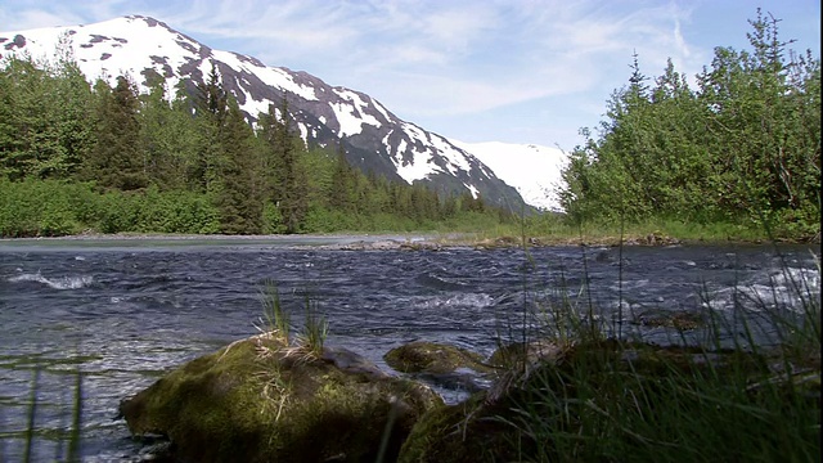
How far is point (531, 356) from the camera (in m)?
2.371
